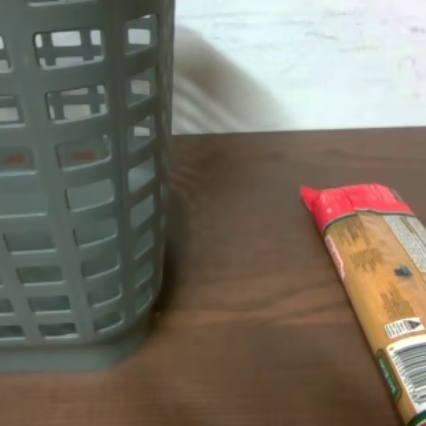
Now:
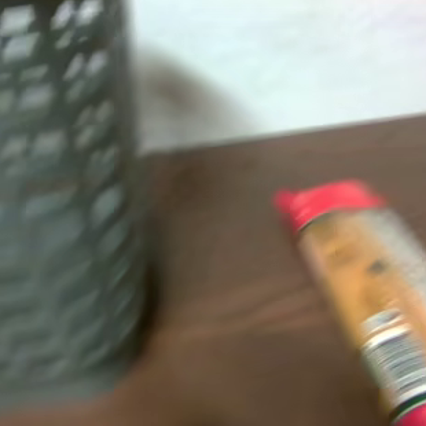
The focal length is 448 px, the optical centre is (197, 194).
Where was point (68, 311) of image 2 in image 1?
[88, 280]
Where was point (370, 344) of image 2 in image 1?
[389, 349]
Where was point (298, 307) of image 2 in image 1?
[316, 304]
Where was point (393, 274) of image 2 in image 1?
[417, 281]
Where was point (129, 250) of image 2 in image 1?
[154, 227]
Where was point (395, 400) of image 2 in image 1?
[414, 408]
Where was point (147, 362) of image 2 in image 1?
[158, 342]
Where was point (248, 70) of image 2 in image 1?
[283, 62]
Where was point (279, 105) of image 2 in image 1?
[311, 101]
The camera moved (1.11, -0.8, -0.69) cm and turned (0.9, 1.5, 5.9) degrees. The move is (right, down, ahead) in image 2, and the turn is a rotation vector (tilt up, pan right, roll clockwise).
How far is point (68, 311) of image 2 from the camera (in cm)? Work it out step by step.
Same point in image 1: (88, 280)
Lens distortion: small
With the camera's turn undone = (88, 280) rotated by (-0.9, -1.5, -5.9) degrees = (85, 299)
Parallax in x = 85 - 68 = 17 px
Pixels from centre = 85 - 197 = -112 px
Depth = (focal length * move right - pixels from centre * move ahead) / parallax = (448 * 1.11 - (-112) * (-0.69)) / 17 = (497.28 - 77.28) / 17 = 420 / 17 = 24.7 cm
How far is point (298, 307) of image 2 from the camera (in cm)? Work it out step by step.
Same point in image 1: (316, 304)
Lens distortion: small
With the camera's turn undone = (316, 304) rotated by (-0.9, -1.5, -5.9) degrees = (315, 298)
Parallax in x = 315 - 298 = 17 px
Pixels from centre = 315 - 197 = 118 px
Depth = (focal length * move right - pixels from centre * move ahead) / parallax = (448 * 1.11 - 118 * (-0.69)) / 17 = (497.28 - (-81.42)) / 17 = 578.7 / 17 = 34.0 cm
